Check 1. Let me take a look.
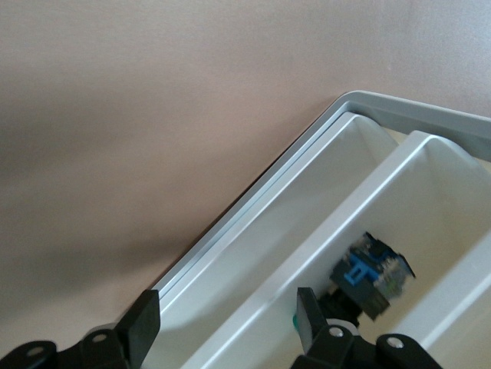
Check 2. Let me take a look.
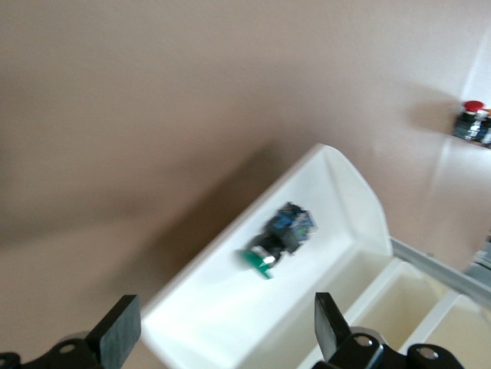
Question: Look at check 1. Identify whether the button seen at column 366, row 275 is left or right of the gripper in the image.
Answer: right

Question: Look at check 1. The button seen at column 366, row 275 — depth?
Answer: 0.173 m

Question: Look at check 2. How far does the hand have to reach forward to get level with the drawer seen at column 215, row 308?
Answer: 0.150 m

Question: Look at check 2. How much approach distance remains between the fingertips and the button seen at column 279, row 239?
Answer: 0.156 m

